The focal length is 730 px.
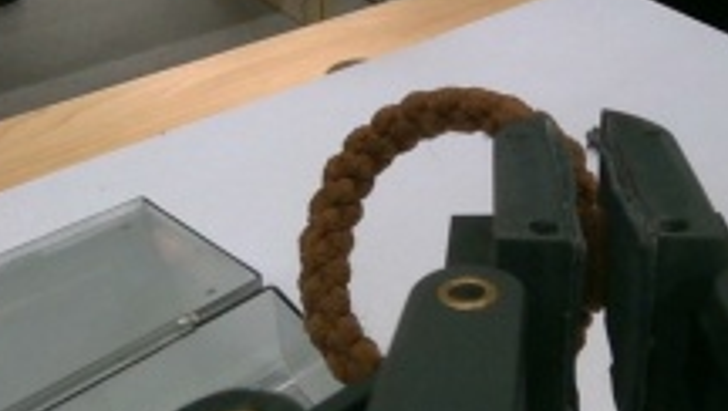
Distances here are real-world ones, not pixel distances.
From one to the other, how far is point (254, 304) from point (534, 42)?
1.060 feet

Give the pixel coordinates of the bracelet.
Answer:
(362, 220)

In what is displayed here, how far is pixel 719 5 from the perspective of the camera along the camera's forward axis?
1.035m

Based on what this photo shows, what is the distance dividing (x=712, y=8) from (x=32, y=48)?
1377 millimetres

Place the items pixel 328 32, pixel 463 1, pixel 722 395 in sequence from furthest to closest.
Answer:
pixel 463 1, pixel 328 32, pixel 722 395

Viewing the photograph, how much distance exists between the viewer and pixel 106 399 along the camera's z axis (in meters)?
0.262

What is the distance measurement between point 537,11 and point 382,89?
6.76 inches

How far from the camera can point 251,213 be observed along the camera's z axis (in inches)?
14.91

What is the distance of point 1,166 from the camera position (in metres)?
0.440

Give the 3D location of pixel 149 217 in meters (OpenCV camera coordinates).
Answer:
(-0.097, 0.004, 0.369)

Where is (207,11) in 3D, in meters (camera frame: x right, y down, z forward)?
(-0.367, -0.467, 1.816)

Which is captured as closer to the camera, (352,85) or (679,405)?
(679,405)

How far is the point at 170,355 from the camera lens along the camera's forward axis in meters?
0.270

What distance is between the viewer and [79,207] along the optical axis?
0.384 m

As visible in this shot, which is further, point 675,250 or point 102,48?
point 102,48

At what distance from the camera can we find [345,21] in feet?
1.893

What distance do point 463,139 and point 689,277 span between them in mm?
356

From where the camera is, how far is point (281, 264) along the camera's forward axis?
1.152ft
